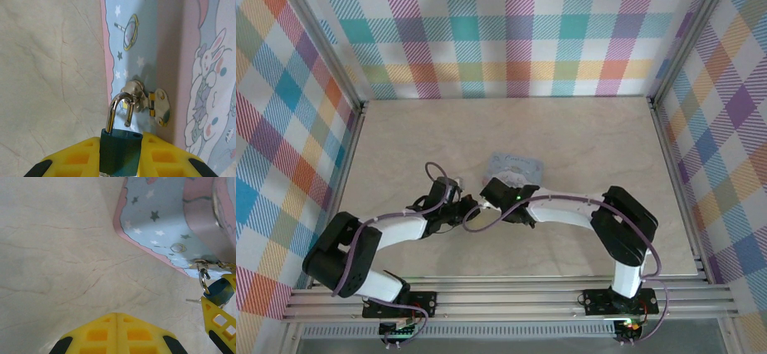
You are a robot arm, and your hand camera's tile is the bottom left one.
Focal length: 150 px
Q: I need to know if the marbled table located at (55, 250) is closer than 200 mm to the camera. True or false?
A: True.
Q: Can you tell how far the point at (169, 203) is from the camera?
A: 87 mm.
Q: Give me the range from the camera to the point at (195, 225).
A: 82 mm.
